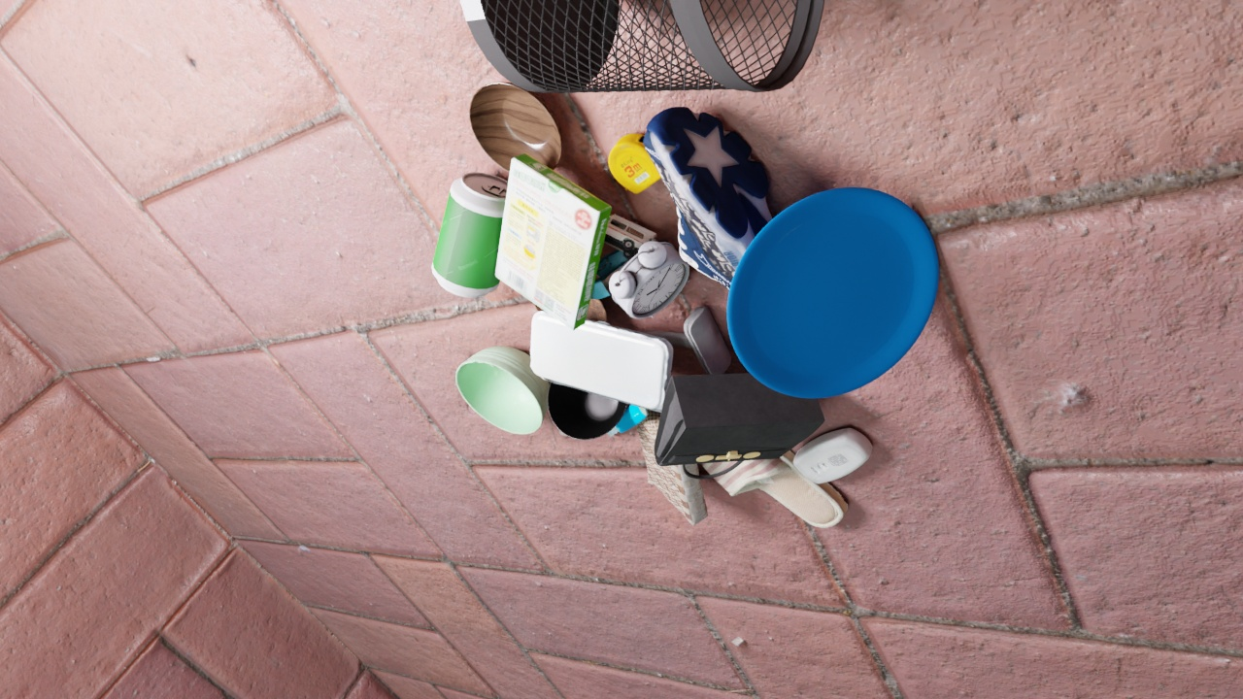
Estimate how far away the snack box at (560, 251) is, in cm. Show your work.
Edge pixels: (521, 154), (574, 328)
Physical size parallel to the image plane ≈ 21.0 cm
Size in pixels = √((574 - 521)² + (328 - 154)²) = 182 px
Focal length ≈ 890 px
Depth = focal length · physical size / size in pixels = 890 · 21.0 / 182 = 102.7 cm
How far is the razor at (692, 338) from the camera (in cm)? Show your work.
Edge pixels: (690, 311), (725, 372)
Physical size parallel to the image plane ≈ 9.0 cm
Size in pixels = √((725 - 690)² + (372 - 311)²) = 70 px
Depth = focal length · physical size / size in pixels = 890 · 9.0 / 70 = 114.4 cm
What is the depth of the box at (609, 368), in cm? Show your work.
Edge pixels: (530, 338), (670, 376)
Physical size parallel to the image plane ≈ 18.9 cm
Size in pixels = √((670 - 530)² + (376 - 338)²) = 145 px
Depth = focal length · physical size / size in pixels = 890 · 18.9 / 145 = 116.0 cm
